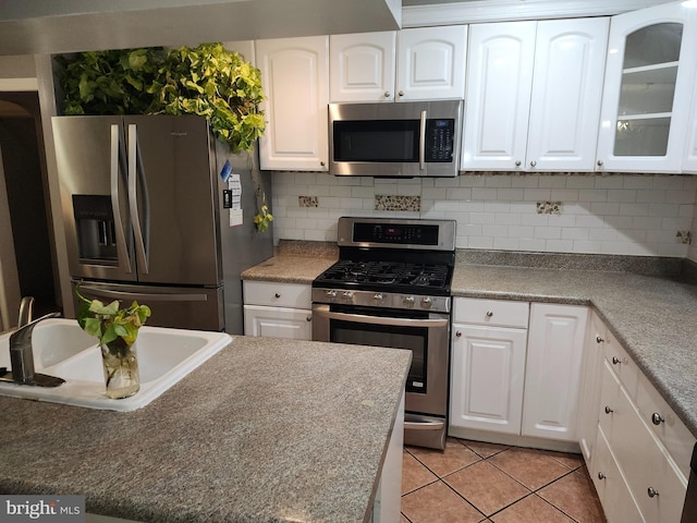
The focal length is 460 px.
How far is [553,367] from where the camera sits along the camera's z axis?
234cm

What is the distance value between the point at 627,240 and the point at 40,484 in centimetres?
288

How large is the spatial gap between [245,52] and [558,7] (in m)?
1.67

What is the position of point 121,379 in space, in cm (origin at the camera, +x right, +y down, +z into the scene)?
(-54, 28, 111)

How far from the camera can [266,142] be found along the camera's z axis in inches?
109

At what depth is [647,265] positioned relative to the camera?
265 centimetres

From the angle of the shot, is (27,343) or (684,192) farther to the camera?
(684,192)

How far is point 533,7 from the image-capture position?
228cm

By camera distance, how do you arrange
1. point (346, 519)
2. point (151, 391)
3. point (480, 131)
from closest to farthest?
point (346, 519) < point (151, 391) < point (480, 131)

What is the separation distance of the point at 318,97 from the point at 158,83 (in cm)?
84

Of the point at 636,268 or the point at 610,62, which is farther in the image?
the point at 636,268

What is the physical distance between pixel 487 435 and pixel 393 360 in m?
1.46

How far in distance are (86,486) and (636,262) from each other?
2.83m

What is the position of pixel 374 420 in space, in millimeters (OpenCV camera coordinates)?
(60, 370, 1082)

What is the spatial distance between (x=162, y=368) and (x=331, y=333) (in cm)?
114

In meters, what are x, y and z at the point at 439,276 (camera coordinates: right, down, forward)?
(0.51, 0.08, 2.58)

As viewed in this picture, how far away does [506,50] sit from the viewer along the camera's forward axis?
2355 millimetres

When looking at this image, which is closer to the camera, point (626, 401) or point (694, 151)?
point (626, 401)

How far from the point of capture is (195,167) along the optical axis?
7.56 ft

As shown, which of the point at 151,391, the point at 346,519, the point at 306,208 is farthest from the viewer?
the point at 306,208

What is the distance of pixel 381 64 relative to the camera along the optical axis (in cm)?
251

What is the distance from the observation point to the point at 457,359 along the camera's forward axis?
2447mm

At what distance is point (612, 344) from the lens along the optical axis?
6.23ft
